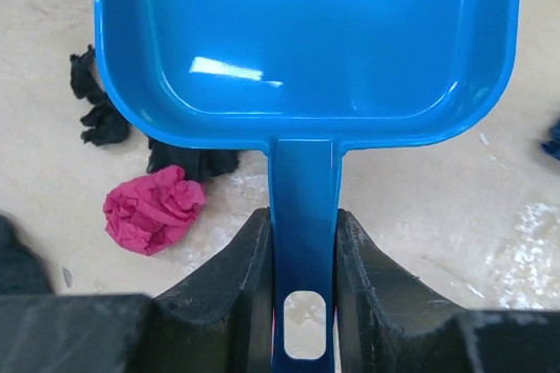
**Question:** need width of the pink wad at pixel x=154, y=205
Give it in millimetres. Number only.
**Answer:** 50

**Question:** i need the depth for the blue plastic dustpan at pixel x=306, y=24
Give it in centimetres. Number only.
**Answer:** 13.7

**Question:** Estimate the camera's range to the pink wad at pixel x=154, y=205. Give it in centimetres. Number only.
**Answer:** 29.2

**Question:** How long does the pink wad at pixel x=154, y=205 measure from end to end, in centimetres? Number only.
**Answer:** 7.0

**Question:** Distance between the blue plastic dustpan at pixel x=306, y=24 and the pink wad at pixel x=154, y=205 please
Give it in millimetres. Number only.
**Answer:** 195

